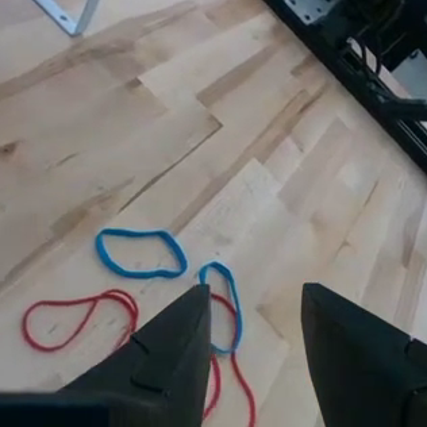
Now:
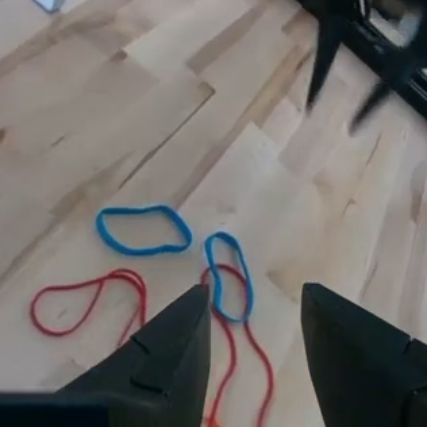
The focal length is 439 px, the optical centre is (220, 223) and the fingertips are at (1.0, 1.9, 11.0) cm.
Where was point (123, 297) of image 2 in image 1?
[115, 318]
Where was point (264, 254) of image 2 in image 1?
[255, 288]
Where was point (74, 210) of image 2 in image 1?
[75, 227]
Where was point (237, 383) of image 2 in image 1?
[219, 414]
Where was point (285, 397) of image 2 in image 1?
out of view
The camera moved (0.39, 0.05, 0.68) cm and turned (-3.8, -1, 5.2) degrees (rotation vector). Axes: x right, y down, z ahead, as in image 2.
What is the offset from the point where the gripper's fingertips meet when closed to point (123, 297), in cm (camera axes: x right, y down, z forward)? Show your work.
Same point in image 1: (115, 318)
Lens distortion: small
With the camera's turn undone = (115, 318) rotated by (3.8, 1, -5.2) degrees = (132, 296)
Disparity in x = 132 - 123 = 9 px, too small to triangulate
Depth by eye ≈ 28.8 cm
Right of the camera = (x - centre x) * depth / focal length = (123 - 220) * 28.8 / 439 = -6.4 cm
Down from the camera = (y - centre y) * depth / focal length = (297 - 223) * 28.8 / 439 = 4.9 cm
Offset = (right, down, depth) - fingertips = (-6.4, 4.9, 28.8) - (1.0, 1.9, 11.0) = (-7.4, 3.0, 17.8) cm
Would closing now pinch that exact spot? no
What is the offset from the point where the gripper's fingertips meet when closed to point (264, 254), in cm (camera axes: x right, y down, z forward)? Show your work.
Same point in image 1: (255, 288)
Lens distortion: small
With the camera's turn undone = (255, 288) rotated by (3.8, 1, -5.2) degrees = (267, 255)
Disparity in x = 267 - 264 = 3 px, too small to triangulate
Depth by eye ≈ 36.5 cm
Right of the camera = (x - centre x) * depth / focal length = (264 - 220) * 36.5 / 439 = 3.7 cm
Down from the camera = (y - centre y) * depth / focal length = (254 - 223) * 36.5 / 439 = 2.6 cm
Offset = (right, down, depth) - fingertips = (3.7, 2.6, 36.5) - (1.0, 1.9, 11.0) = (2.7, 0.7, 25.5) cm
Would closing now pinch that exact spot? no
